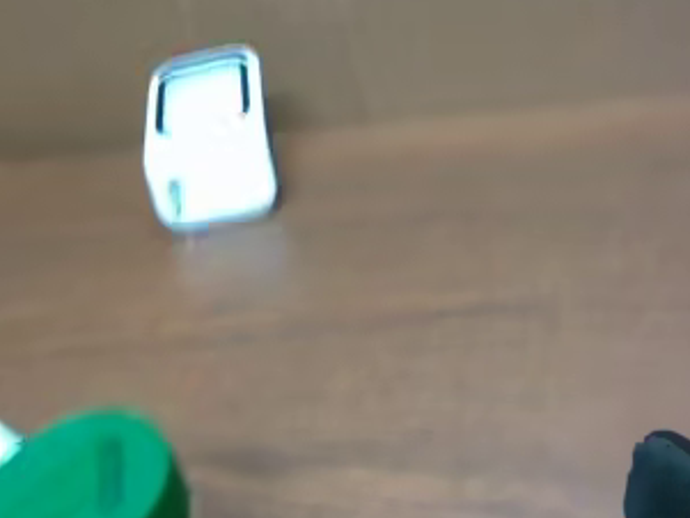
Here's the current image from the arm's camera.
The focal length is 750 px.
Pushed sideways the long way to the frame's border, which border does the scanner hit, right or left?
right
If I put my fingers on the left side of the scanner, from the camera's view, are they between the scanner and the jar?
yes
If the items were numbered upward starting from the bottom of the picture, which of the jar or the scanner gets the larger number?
the scanner
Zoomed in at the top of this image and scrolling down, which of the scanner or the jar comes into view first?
the scanner
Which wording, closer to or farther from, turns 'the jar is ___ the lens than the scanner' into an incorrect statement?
farther from
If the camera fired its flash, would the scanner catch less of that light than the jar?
yes
